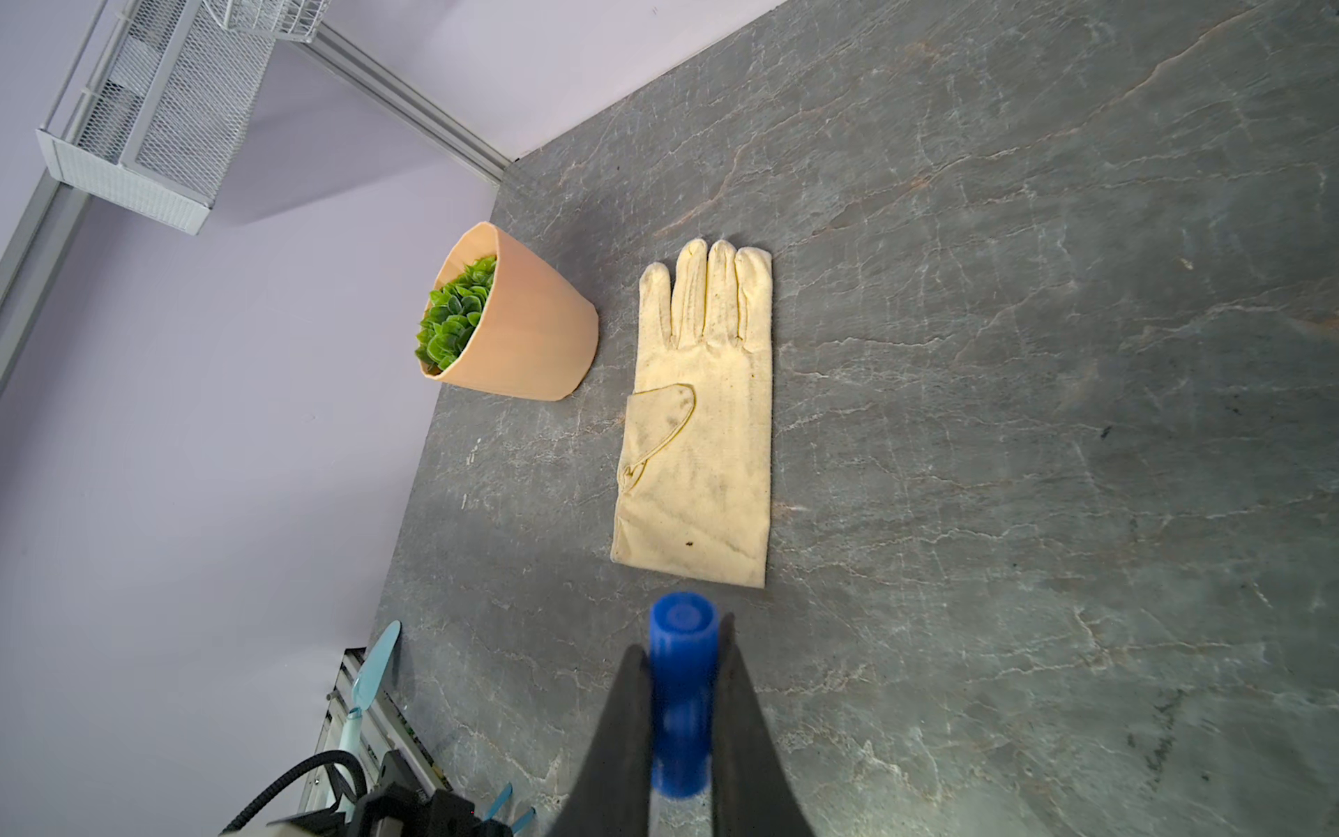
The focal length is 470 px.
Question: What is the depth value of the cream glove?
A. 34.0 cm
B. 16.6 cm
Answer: A

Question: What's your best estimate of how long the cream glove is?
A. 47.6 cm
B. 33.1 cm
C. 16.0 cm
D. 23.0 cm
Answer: D

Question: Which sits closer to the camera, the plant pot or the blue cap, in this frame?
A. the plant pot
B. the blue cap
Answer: B

